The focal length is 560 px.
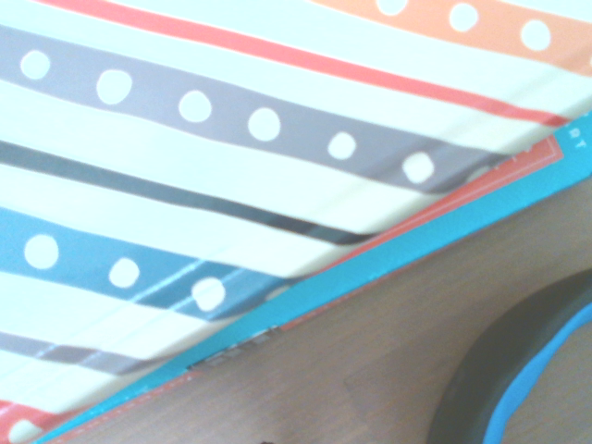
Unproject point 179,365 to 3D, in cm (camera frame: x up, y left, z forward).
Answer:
(-3.4, 2.7, 12.8)

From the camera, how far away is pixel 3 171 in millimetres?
92

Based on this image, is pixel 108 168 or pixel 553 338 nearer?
pixel 108 168

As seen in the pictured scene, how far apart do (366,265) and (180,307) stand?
5.6 cm

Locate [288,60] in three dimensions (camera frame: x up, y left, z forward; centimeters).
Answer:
(2.7, 0.2, 9.6)

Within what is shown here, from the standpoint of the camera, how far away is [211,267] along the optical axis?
0.301 feet

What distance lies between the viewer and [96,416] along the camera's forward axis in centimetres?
13.1

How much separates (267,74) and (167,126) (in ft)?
0.06

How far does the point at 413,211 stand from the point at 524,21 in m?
0.04

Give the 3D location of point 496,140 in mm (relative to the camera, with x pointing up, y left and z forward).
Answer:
(14, -35, 99)

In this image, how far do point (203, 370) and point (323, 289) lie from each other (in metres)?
0.04

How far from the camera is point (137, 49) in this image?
3.78 inches

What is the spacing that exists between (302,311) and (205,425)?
0.05 m

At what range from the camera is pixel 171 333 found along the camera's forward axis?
9.1 centimetres

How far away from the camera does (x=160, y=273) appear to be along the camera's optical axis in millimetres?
91

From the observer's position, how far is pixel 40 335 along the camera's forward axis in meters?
0.09

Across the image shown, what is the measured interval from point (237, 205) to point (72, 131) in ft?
0.10

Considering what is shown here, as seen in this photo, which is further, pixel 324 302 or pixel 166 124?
pixel 324 302

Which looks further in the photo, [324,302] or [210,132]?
[324,302]

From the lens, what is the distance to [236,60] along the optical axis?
96mm

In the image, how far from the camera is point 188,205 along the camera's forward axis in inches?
3.65
